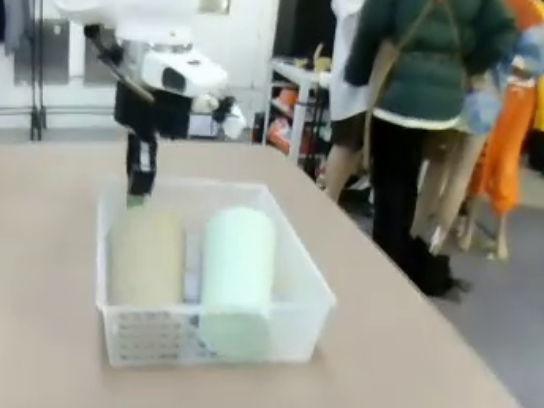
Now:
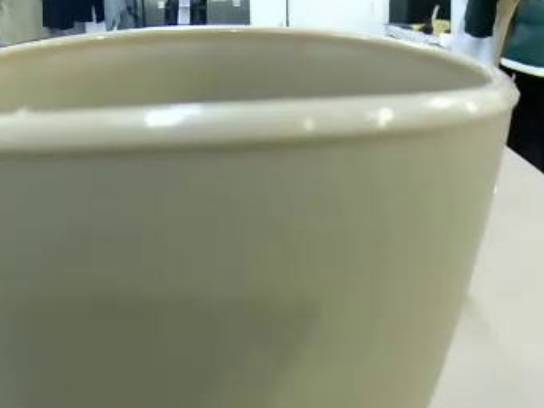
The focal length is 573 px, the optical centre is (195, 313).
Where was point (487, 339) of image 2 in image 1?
[334, 381]
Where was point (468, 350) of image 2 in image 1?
[322, 388]
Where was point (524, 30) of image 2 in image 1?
[397, 85]
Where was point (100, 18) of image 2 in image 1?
out of view
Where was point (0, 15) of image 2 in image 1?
out of view
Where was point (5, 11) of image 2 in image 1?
out of view
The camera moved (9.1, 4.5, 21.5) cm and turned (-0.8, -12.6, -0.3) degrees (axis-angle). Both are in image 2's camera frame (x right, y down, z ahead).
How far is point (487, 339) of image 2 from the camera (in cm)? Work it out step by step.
Match in image 1: (334, 381)
Lens distortion: too large to triangulate
Estimated depth ≈ 27.3 cm
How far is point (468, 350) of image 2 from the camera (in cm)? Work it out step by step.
Match in image 1: (322, 388)
Lens distortion: too large to triangulate
Estimated depth ≈ 26.6 cm
